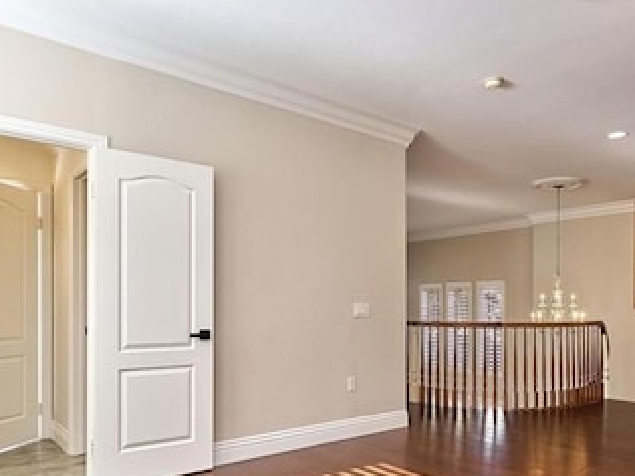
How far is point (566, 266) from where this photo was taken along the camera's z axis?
881 cm

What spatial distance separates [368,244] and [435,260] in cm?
753

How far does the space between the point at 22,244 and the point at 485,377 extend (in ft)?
15.9

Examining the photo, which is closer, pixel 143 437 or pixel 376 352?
pixel 143 437

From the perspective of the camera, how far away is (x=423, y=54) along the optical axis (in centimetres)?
382

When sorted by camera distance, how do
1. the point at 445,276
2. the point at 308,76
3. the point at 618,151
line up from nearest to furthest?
the point at 308,76 → the point at 618,151 → the point at 445,276

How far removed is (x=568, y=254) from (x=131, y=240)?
293 inches

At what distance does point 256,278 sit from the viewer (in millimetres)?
4301

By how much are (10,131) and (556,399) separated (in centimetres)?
601

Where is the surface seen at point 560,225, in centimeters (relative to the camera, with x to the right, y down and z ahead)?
(414, -21, 906)

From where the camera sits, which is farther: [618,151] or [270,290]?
[618,151]

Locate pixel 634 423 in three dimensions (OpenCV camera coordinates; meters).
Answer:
(3.32, 1.94, 5.29)

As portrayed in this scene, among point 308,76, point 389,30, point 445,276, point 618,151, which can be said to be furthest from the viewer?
point 445,276

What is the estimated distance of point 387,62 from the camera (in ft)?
13.0

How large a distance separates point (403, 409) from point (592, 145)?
3.33 metres

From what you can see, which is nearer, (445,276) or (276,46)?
(276,46)

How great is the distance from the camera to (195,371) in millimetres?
3800

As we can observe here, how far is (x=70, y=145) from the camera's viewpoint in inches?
145

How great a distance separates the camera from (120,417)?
352cm

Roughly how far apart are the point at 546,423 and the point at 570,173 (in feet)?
10.3

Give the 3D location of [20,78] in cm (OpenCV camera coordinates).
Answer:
(-168, -89, 353)

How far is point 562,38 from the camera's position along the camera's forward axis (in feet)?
11.4

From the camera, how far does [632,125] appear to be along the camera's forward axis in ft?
16.2
